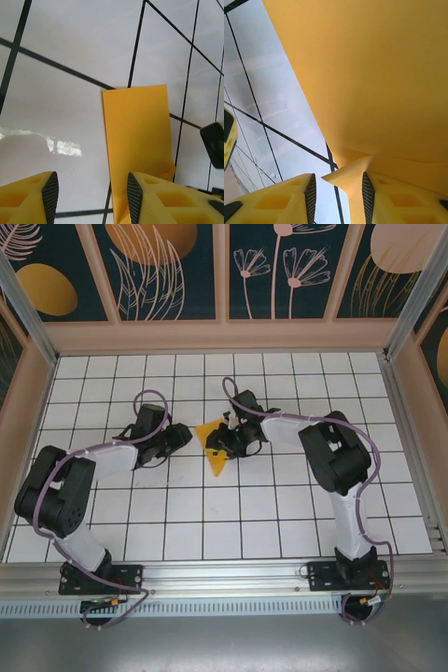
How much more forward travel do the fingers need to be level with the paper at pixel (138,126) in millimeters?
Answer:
83
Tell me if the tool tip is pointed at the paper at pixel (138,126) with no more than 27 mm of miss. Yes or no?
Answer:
no
